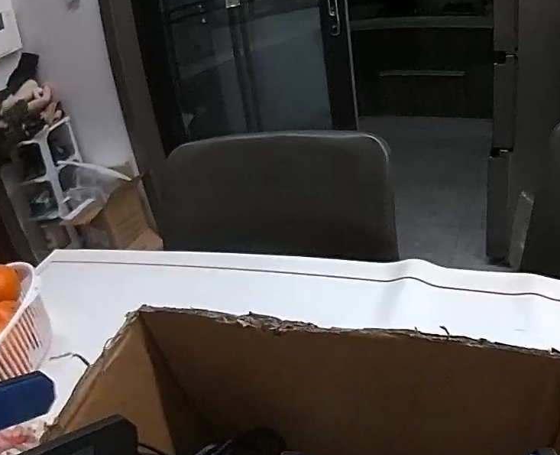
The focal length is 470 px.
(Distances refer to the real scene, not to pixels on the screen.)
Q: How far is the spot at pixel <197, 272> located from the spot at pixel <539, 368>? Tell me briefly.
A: 47.0 centimetres or so.
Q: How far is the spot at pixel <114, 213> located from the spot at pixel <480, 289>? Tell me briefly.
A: 152.5 centimetres or so.
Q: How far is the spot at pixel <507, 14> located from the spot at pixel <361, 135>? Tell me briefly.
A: 98.1 centimetres or so.
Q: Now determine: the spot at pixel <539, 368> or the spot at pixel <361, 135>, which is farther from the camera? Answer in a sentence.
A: The spot at pixel <361, 135>, it's more distant.
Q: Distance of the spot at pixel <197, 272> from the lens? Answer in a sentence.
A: Its depth is about 58.5 centimetres.
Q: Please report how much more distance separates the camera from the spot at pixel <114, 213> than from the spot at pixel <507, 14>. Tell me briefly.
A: Something like 52.1 centimetres.
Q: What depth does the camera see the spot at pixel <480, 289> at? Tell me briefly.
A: Close to 43.1 centimetres.
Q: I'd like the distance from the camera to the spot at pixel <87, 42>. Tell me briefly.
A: Close to 157.8 centimetres.
